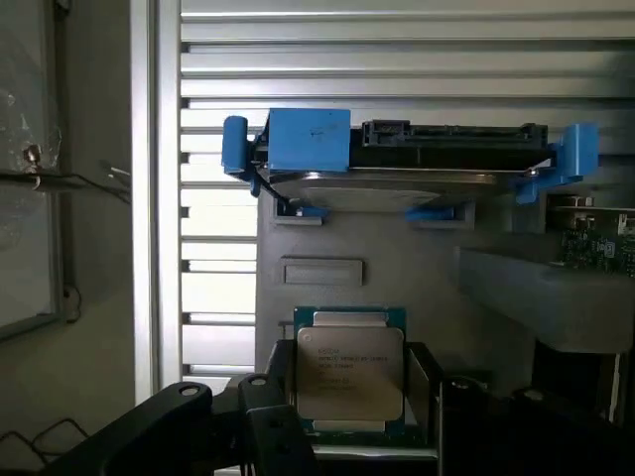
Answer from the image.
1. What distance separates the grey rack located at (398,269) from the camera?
about 0.277 meters
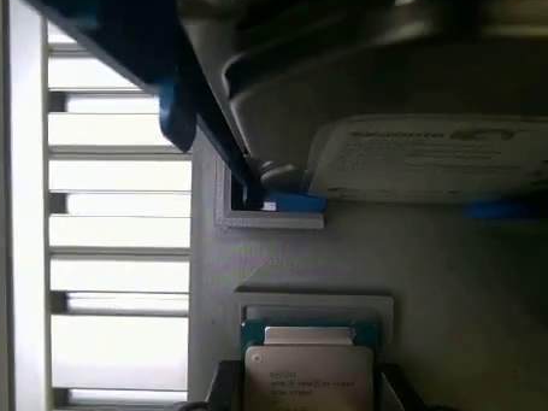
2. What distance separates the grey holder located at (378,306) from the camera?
about 0.167 meters
